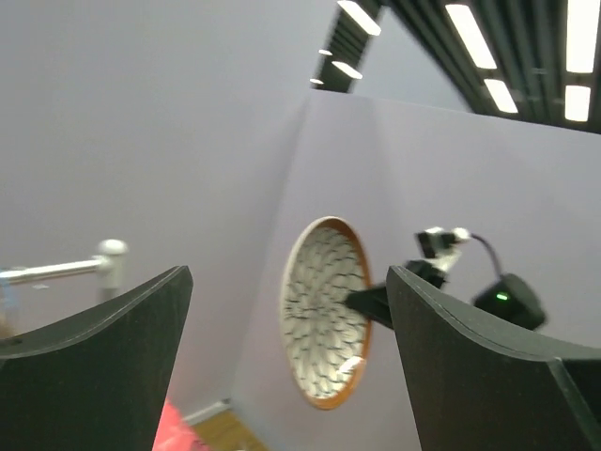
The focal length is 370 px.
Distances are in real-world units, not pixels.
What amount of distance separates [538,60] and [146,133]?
2.723 m

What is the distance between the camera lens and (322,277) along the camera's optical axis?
44.5cm

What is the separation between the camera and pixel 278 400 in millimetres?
1022

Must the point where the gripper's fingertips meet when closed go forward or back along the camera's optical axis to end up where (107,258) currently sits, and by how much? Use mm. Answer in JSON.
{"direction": "forward", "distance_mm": 325}

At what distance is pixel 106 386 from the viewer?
88mm

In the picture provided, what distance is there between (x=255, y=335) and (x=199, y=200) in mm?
464

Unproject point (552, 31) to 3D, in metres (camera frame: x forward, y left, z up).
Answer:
(2.260, -1.551, 1.233)

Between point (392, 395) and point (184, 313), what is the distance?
2.639 feet

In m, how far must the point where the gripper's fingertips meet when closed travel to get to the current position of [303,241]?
0.250

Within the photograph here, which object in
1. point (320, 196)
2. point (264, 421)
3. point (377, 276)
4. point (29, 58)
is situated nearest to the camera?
point (29, 58)

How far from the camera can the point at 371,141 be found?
0.873 metres

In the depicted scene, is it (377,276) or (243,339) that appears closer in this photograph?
(377,276)

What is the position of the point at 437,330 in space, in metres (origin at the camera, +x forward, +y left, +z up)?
(0.096, -0.035, -0.026)

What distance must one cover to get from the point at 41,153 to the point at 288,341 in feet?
1.625

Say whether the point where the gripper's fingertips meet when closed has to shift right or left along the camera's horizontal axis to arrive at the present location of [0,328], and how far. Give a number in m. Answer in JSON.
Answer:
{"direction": "left", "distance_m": 0.332}

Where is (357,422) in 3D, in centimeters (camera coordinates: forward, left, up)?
(87.8, -13.1, -46.2)

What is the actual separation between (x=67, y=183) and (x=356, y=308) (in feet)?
1.685

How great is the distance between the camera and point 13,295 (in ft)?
1.969

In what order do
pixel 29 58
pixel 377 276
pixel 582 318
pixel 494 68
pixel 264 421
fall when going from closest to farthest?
pixel 29 58 < pixel 582 318 < pixel 377 276 < pixel 264 421 < pixel 494 68

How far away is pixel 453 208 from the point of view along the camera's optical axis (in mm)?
762

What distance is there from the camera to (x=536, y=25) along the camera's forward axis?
226.9 cm

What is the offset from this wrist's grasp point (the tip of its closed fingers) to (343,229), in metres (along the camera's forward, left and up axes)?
(0.291, -0.054, 0.019)

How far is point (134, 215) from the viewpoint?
714 millimetres

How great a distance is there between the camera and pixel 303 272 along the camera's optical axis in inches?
16.26

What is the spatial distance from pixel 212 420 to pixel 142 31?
95.8 cm

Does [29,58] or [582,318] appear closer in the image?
[29,58]

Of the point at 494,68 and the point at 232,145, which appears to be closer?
the point at 232,145
